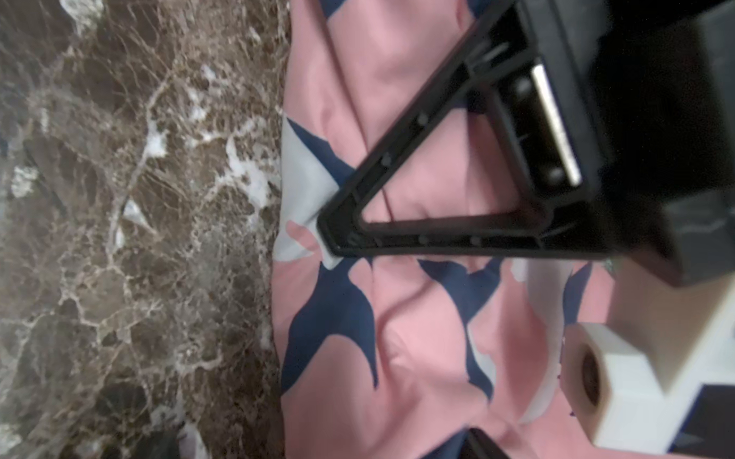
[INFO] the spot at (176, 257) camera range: 0.111 m
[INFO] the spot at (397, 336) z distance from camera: 0.111 m
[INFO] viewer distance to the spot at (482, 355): 0.135 m
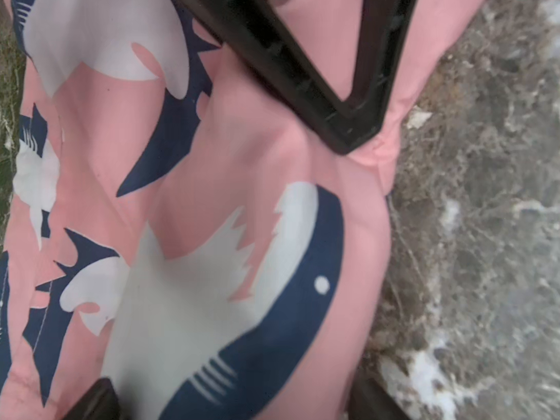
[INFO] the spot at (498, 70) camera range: 0.117 m
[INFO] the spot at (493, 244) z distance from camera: 0.120 m
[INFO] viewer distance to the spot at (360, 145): 0.101 m
